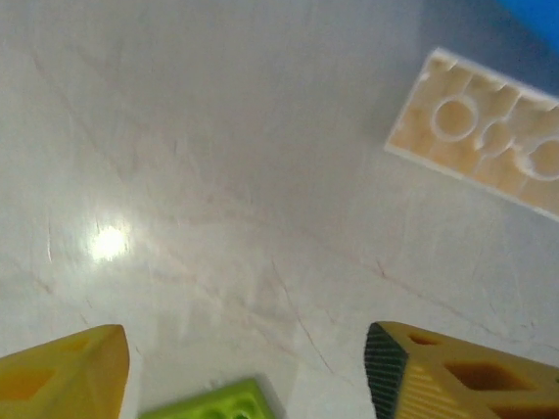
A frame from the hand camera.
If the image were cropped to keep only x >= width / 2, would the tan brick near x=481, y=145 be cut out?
No

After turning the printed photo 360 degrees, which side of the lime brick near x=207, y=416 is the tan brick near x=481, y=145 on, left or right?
Right

